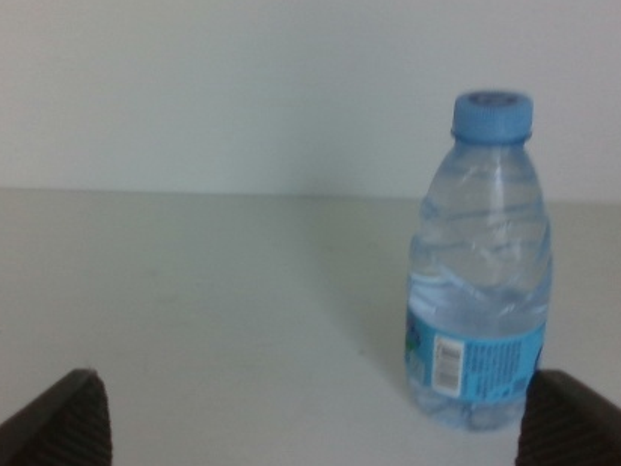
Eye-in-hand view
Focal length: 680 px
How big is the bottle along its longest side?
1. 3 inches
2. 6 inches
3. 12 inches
2
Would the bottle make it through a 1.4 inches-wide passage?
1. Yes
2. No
2
